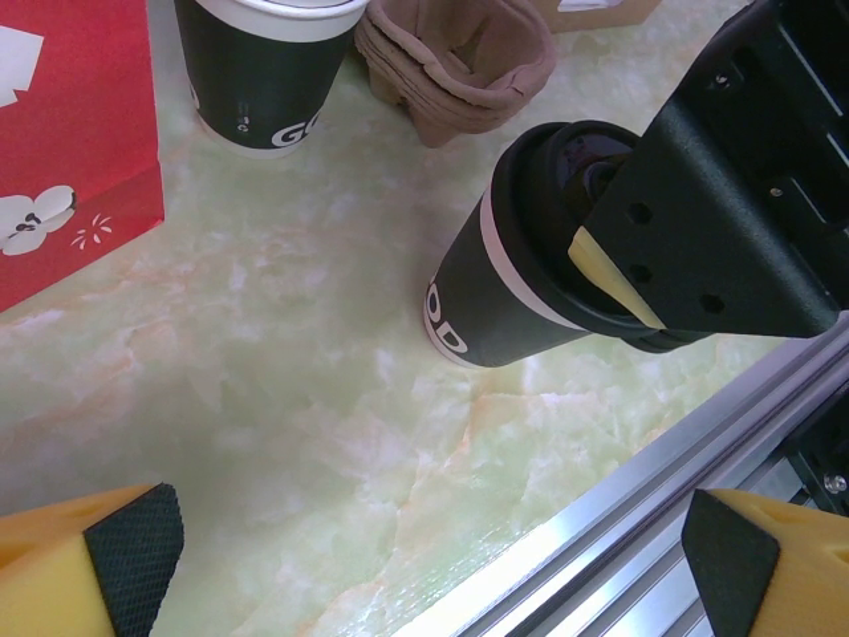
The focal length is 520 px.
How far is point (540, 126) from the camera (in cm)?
20.2
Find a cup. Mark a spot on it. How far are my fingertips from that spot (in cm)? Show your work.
Where the fingertips would meet: pixel (430, 481), depth ≈ 9.5 cm
Cup: pixel (508, 297), depth ≈ 19.9 cm
Ahead = object depth − fingertip depth = 19.9 − 9.5 = 10.4 cm
Right of the fingertips ≈ 3.1 cm
Down from the fingertips ≈ -3.7 cm
Straight-line distance = √(ahead² + right² + down²) = √(10.4² + 3.1² + (-3.7)²) = 11.5 cm
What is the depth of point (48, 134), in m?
0.160
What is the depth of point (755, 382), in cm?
36.7
